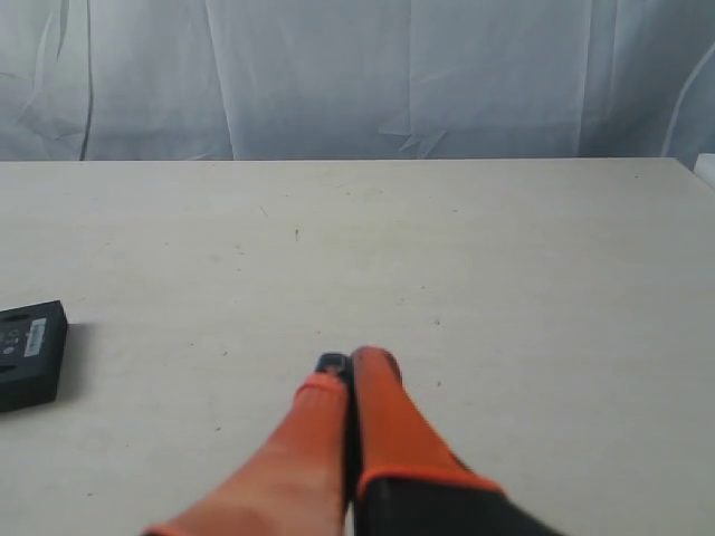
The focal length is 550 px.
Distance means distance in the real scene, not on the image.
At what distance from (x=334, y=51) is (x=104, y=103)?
0.318m

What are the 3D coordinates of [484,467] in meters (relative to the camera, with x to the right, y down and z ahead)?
(0.072, 0.125, 0.311)

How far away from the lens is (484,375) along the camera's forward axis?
37.0 cm

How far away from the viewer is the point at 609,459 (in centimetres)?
31.5

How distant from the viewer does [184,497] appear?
299 mm

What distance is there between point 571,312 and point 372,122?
1.315 feet

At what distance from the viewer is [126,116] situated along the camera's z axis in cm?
75.0

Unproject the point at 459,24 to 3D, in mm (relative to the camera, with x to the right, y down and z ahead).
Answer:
(123, -264, 660)

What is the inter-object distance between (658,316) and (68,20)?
72.3 cm

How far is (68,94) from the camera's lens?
739mm

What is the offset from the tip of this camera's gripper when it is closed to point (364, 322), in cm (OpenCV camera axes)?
(0.7, 2.7, 29.9)

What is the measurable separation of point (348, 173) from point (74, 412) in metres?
0.388

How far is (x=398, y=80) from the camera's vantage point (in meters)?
0.701

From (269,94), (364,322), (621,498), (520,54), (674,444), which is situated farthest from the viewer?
(269,94)

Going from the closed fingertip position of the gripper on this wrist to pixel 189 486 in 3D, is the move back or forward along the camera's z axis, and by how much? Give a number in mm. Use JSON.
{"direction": "forward", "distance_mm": 184}

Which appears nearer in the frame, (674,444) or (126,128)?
(674,444)

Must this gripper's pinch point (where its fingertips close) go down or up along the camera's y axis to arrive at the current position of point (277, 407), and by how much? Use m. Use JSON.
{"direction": "down", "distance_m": 0.071}

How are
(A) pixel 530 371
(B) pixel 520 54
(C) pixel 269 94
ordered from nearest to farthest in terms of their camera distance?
(A) pixel 530 371 → (B) pixel 520 54 → (C) pixel 269 94

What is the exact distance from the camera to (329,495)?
2.61 inches

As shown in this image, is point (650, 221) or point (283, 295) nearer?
point (283, 295)

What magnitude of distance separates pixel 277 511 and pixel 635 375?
0.366 metres

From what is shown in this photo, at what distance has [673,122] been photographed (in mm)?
709

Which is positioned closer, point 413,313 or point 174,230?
point 413,313

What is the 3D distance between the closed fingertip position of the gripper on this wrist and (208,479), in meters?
0.227

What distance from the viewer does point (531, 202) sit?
22.62 inches

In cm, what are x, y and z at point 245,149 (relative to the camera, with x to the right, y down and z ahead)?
(-15.4, -13.3, 76.3)

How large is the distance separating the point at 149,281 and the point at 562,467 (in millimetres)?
344
